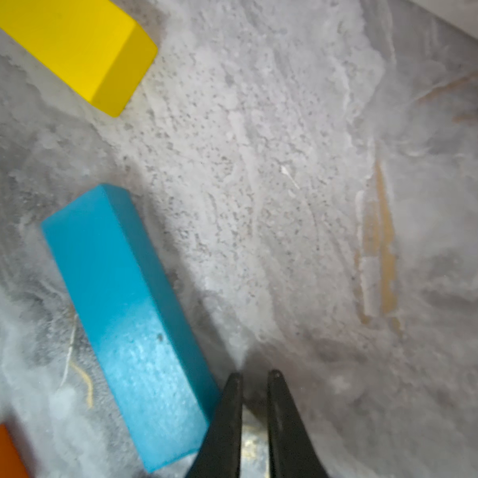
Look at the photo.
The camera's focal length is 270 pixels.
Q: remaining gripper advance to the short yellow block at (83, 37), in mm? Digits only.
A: 46
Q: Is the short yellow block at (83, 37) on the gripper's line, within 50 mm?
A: No
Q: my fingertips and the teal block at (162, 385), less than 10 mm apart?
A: No
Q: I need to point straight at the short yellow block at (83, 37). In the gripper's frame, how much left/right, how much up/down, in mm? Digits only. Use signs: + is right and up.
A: -60, 104
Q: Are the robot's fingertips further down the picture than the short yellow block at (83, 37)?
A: Yes
